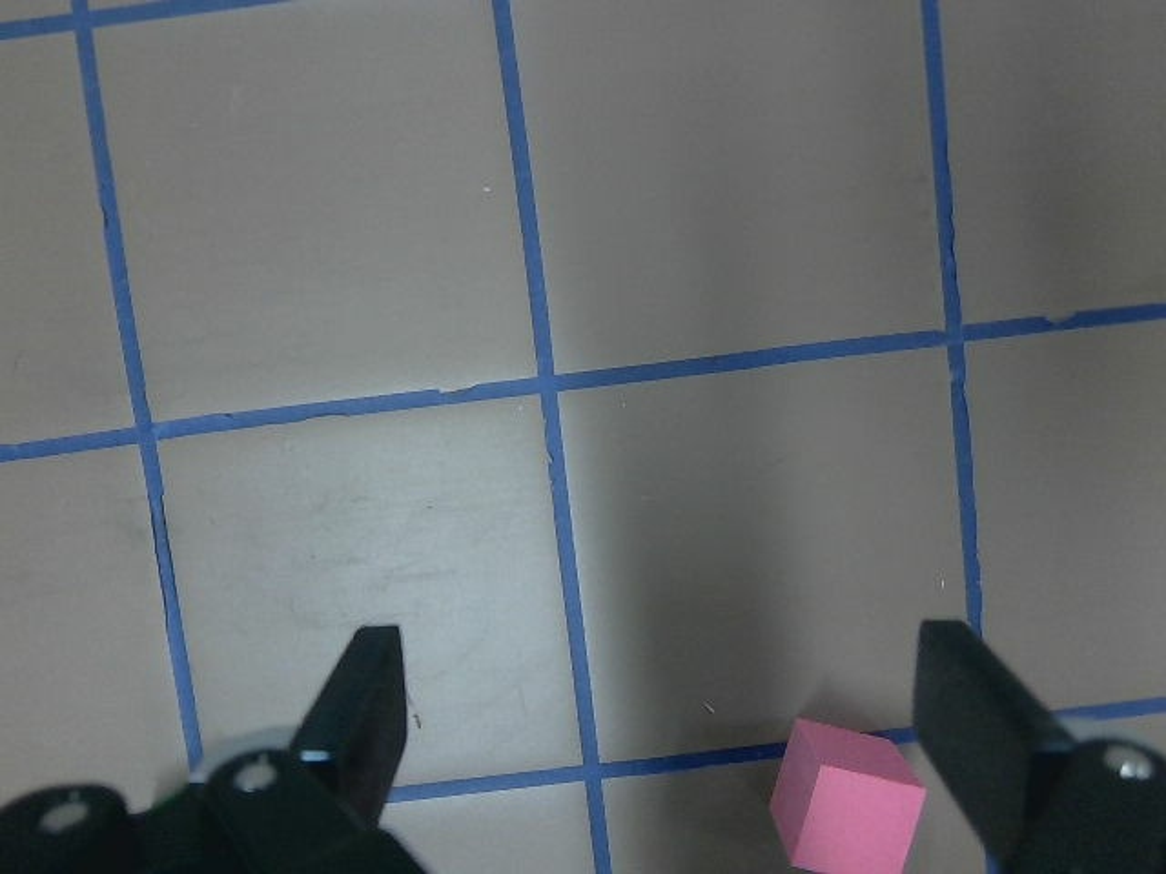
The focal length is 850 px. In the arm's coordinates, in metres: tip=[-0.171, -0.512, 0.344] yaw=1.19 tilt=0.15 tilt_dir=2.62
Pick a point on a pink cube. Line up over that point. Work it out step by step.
Pink cube: pixel (848, 792)
Where the gripper would land: (620, 464)
Offset right in the image ≈ 0.118 m
Offset up in the image ≈ -0.171 m
Image right, in the arm's axes = (cos(yaw), sin(yaw)) = (cos(1.19), sin(1.19)) = (0.372, 0.928)
Image up, in the arm's axes = (-sin(yaw), cos(yaw)) = (-0.928, 0.372)
Move = offset right * image right + offset up * image up = 0.118 * (0.372, 0.928) + (-0.171) * (-0.928, 0.372) = (0.203, 0.046) m
Goal = tip + move = (-0.171, -0.512) + (0.203, 0.046) = (0.032, -0.466) m
Length of the move = sqrt(0.203^2 + 0.046^2) = 0.208 m
Already lined up (within 0.02 m)? 0.208 >= 0.02, so no
